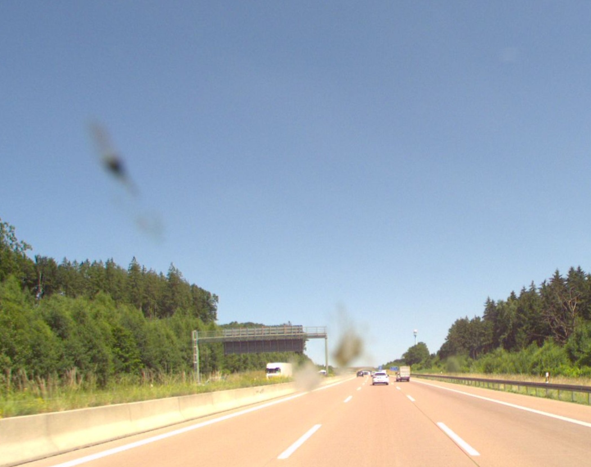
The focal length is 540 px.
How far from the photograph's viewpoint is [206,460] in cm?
930

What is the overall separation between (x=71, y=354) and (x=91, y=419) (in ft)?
199

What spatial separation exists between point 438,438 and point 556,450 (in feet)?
9.36

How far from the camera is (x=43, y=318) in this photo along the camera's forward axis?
72.1m

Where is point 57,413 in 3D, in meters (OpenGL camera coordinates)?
(-4.80, -3.67, -11.41)

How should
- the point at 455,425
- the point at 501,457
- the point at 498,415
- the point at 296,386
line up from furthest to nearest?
the point at 296,386
the point at 498,415
the point at 455,425
the point at 501,457

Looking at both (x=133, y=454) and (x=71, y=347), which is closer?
(x=133, y=454)

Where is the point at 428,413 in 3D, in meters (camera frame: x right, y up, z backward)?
(4.57, -6.02, -17.51)

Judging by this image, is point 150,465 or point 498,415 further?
point 498,415

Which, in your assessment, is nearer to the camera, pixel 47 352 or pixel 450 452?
pixel 450 452

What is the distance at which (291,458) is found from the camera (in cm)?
921

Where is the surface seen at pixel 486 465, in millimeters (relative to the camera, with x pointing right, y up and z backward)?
(2995, -3512, -7694)

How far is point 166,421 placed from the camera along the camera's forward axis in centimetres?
1607

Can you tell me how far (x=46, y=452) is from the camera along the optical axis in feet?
34.6

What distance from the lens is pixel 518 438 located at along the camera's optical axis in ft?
34.5

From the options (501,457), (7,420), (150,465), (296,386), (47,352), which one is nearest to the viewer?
(501,457)

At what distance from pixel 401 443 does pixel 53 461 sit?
661 cm

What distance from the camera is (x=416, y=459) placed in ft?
27.8

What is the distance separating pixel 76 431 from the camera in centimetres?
1184

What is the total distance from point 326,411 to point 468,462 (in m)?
12.9

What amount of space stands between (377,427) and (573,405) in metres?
10.8

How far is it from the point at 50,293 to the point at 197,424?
70.1m

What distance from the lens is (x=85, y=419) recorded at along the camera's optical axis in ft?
40.2
